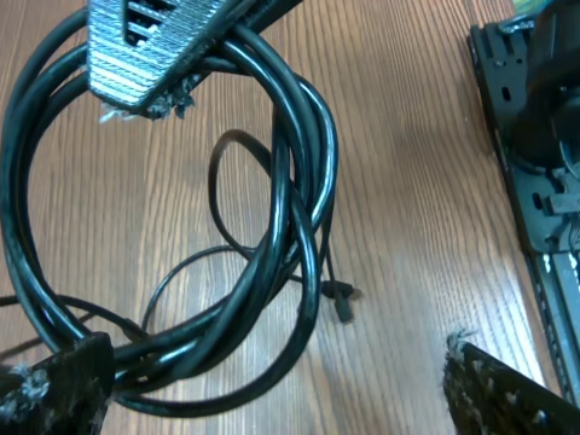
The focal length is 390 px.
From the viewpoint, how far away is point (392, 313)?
351 mm

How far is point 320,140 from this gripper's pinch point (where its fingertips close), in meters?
0.058

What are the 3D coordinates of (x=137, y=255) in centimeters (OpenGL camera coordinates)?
(-15.8, -3.9, -40.3)

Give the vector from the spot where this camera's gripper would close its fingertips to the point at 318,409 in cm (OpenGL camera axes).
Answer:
(2.6, -13.0, -23.9)

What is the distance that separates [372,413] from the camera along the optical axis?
0.327 m

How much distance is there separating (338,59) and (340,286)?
0.846 feet

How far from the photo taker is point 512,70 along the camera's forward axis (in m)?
0.385

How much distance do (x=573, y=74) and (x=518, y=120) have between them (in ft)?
0.373

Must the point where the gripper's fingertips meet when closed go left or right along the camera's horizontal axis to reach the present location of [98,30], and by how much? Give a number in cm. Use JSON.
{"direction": "left", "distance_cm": 4.5}

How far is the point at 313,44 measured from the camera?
459mm

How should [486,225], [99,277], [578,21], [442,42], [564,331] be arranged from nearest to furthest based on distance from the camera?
1. [578,21]
2. [564,331]
3. [486,225]
4. [99,277]
5. [442,42]

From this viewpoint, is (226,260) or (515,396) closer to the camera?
(515,396)

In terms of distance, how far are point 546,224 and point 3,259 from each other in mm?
541

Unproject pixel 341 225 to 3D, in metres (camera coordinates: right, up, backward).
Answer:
(0.050, -0.008, -0.383)

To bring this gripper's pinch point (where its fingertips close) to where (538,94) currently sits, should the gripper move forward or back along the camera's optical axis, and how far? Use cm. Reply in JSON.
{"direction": "forward", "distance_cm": 16.0}

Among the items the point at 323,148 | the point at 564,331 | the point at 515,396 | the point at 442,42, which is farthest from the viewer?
the point at 442,42

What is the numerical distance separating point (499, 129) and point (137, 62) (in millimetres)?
356

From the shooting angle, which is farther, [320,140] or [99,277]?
[99,277]

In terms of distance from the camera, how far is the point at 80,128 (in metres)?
0.468

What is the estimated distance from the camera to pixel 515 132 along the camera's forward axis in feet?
1.111

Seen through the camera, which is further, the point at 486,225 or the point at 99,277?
the point at 99,277

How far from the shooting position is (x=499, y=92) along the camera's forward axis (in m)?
0.379

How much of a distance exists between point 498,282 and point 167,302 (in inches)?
12.10

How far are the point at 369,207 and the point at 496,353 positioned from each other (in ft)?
0.546

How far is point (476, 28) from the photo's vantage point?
413 millimetres

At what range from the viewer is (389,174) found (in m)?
0.394

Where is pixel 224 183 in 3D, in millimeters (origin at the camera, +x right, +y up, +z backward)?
(-70, 36, -416)
